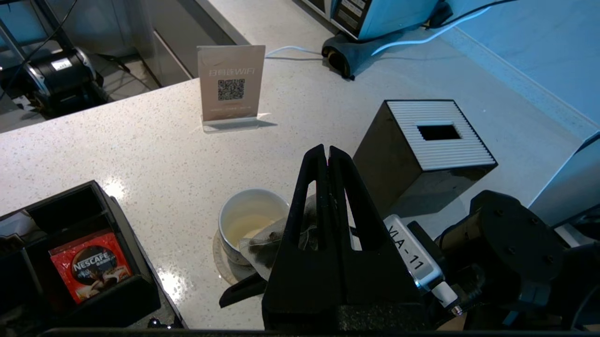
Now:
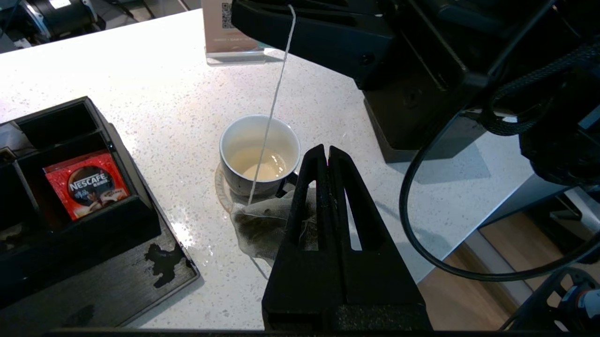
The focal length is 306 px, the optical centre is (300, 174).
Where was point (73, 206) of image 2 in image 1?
[75, 286]
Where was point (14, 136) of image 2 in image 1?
[23, 223]
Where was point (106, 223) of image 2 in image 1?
[108, 303]
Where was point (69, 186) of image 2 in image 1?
[72, 266]
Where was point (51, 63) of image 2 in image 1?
[57, 138]
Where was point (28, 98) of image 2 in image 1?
[34, 174]
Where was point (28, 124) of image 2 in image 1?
[37, 210]
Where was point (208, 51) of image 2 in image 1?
[204, 120]
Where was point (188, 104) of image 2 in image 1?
[186, 172]
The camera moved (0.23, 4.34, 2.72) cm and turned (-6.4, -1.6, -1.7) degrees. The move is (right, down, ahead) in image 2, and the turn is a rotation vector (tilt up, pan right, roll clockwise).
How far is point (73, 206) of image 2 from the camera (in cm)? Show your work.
Match in image 1: (75, 286)
Lens distortion: small
Without the rotation = (75, 286) rotated by (6.4, 1.6, 1.7) degrees = (92, 241)
Disparity in y = 241 - 206 = 35 px
Pixels from centre = 241 - 174 = 67 px
Depth = (focal length * move down - pixels from centre * move ahead) / disparity = (306 * 4.34 - 67 * 2.72) / 35 = (1328.04 - 182.24) / 35 = 1145.8 / 35 = 32.7 cm
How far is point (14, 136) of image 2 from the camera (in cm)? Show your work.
Match in image 1: (23, 223)
Lens distortion: small
Without the rotation = (23, 223) rotated by (6.4, 1.6, 1.7) degrees = (40, 180)
Disparity in y = 180 - 136 = 44 px
Pixels from centre = 180 - 174 = 6 px
Depth = (focal length * move down - pixels from centre * move ahead) / disparity = (306 * 4.34 - 6 * 2.72) / 44 = (1328.04 - 16.32) / 44 = 1311.72 / 44 = 29.8 cm
